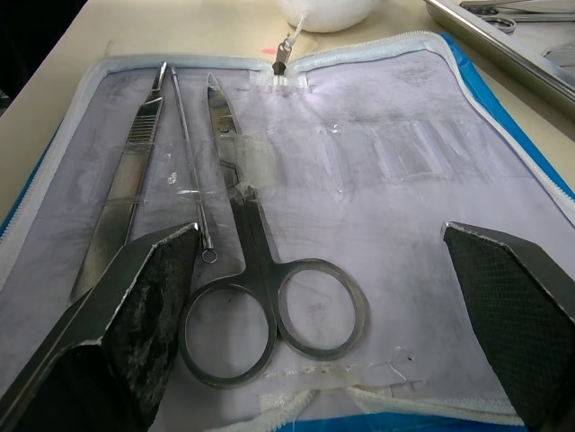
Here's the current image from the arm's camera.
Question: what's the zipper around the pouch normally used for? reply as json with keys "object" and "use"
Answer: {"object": "zipper", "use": "closing the pouch so the things inside stay put"}

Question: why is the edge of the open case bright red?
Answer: it isn't red, the outer edge of the case that shows is blue.

Question: Pixel (221, 362) and the thin probe at pixel (193, 170): how much farther off is the second one? Report lengths in centimetres. Tell me briefly.
Answer: Around 3.5cm deeper.

Question: camera to pixel (362, 247) distance pls
Report lengths in centimetres. Tell me briefly.
Answer: Looks like 10.5cm.

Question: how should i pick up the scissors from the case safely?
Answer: grab them by the finger loops with the blades kept closed and pointing away from you, and slide them gently out of the clear strap.

